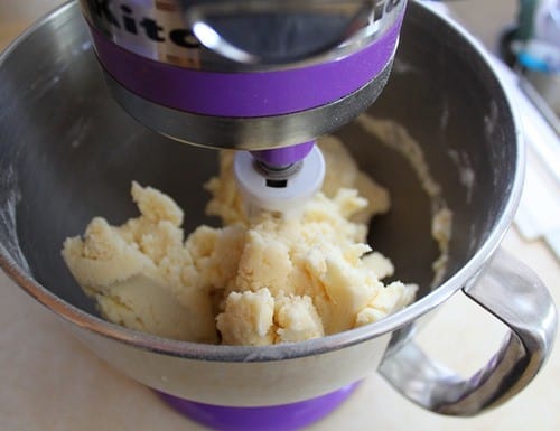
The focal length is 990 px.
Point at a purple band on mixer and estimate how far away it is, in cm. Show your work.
Pixel: (246, 84)
Edges: (117, 80), (390, 59)
Size in the image = sqrt((390 - 117)**2 + (80 - 59)**2) = 274 px
Actual size ~ 10.8 cm
Depth = focal length * actual size / size in the image = 990 * 10.8 / 274 = 39.0 cm
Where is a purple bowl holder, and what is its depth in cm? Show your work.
Pixel: (261, 414)
Edges: (167, 403), (355, 387)
Size in the image = sqrt((355 - 167)**2 + (403 - 387)**2) = 189 px
Actual size ~ 9.8 cm
Depth = focal length * actual size / size in the image = 990 * 9.8 / 189 = 51.3 cm
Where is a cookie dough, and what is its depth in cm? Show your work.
Pixel: (243, 264)
Edges: (75, 274), (384, 258)
Size in the image = sqrt((384 - 75)**2 + (274 - 258)**2) = 309 px
Actual size ~ 15.6 cm
Depth = focal length * actual size / size in the image = 990 * 15.6 / 309 = 50.0 cm
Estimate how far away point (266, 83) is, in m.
0.384
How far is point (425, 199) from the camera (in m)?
0.585
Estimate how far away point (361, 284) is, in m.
0.460
